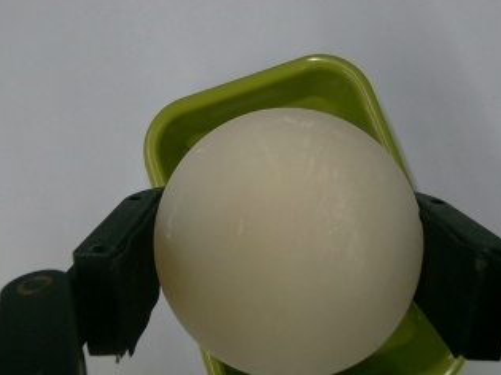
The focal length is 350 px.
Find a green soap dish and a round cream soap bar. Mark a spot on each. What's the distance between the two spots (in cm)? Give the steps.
Green soap dish: at (317, 83), depth: about 14.2 cm
Round cream soap bar: at (290, 228), depth: about 7.0 cm
Difference in the image plane: about 5.4 cm
Depth difference = 14.2 - 7.0 = 7.2 cm
Total distance = sqrt(difference in the image plane^2 + depth difference^2) = sqrt(5.4^2 + 7.2^2) = 9.0 cm
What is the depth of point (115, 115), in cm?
17.7
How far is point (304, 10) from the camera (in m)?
0.179
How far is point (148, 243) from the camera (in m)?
0.079
